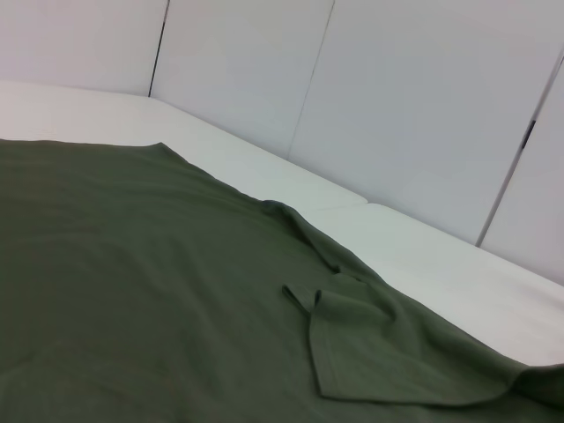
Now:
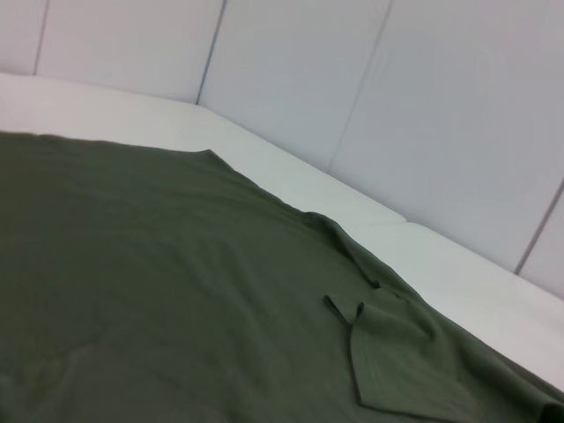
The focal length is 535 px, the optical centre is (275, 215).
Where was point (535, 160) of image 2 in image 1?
[489, 132]
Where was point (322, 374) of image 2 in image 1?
[279, 367]
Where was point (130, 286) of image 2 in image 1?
[71, 293]
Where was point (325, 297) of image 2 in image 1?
[283, 287]
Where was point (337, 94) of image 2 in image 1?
[291, 78]
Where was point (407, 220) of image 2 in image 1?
[368, 201]
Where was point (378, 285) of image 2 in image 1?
[338, 270]
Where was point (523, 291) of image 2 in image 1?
[485, 263]
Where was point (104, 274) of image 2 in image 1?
[42, 282]
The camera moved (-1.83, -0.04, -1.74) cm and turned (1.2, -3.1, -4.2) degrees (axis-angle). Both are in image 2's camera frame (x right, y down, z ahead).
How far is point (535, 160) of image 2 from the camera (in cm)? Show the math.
Same point in image 1: (489, 132)
Lens distortion: small
Corrected for the turn = (489, 132) rotated by (-1.2, 3.1, 4.2) degrees = (528, 159)
Disparity in x = 528 - 535 = -7 px, too small to triangulate
Estimated depth ≈ 82.0 cm
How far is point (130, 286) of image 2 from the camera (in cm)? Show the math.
Same point in image 1: (71, 293)
Lens distortion: small
Corrected for the turn = (71, 293) rotated by (-1.2, 3.1, 4.2) degrees = (98, 289)
Disparity in x = 98 - 130 = -32 px
Pixels from centre = 98 - 275 = -177 px
Depth = (focal length * move right - pixels from centre * move ahead) / disparity = (535 * (-1.83) - (-177) * (-1.74)) / (-32) = (-979.05 - 307.98) / (-32) = -1287.03 / (-32) = 40.2 cm
